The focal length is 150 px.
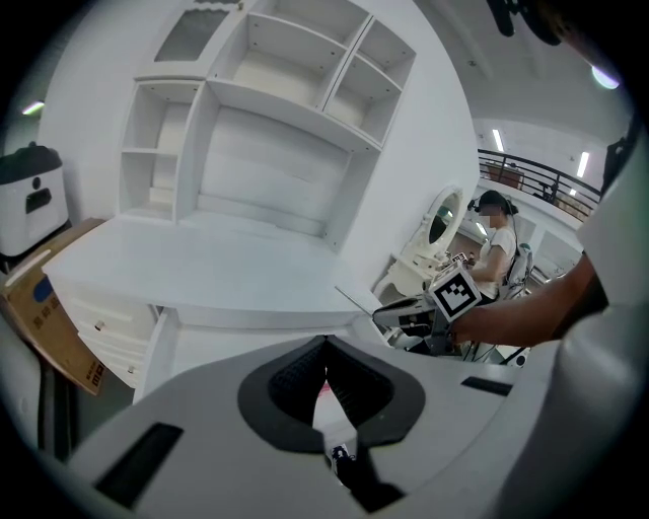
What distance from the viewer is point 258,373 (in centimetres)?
5.5

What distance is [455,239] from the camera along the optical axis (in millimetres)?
4502

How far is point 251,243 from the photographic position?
0.52 metres

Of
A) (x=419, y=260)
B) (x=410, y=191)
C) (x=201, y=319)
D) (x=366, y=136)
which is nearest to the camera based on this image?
(x=201, y=319)

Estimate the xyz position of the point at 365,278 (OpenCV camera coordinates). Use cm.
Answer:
(36.6, 15.3, 130.9)

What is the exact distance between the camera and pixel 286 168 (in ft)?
2.22

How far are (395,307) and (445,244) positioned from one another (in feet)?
6.01

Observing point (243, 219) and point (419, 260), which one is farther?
point (419, 260)

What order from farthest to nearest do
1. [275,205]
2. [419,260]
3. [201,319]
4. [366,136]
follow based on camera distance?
1. [419,260]
2. [275,205]
3. [366,136]
4. [201,319]

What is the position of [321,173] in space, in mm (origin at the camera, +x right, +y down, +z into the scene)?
(-9, -460, 745)

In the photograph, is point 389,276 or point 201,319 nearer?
point 201,319

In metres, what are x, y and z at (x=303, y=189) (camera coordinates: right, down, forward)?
(-0.105, -0.377, 0.755)

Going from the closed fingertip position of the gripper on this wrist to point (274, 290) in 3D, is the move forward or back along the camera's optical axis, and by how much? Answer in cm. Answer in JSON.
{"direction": "forward", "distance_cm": 25.1}

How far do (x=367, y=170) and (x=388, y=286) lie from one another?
104.6cm

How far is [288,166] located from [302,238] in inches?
14.53

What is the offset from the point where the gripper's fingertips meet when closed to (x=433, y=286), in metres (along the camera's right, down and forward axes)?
(0.164, -0.013, 0.099)

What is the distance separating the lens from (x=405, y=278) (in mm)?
1156

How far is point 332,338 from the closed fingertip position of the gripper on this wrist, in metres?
0.01

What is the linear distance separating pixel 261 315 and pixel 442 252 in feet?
6.67

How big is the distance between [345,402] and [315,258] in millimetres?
538

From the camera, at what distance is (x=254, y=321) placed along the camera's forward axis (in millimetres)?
361

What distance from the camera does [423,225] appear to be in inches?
48.24

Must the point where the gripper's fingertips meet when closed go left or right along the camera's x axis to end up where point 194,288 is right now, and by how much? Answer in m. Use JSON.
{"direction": "left", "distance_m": 0.278}

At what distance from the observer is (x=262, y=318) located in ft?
1.20

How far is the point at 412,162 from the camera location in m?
0.89

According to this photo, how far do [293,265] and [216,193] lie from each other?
547 mm

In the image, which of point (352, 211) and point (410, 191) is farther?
point (410, 191)
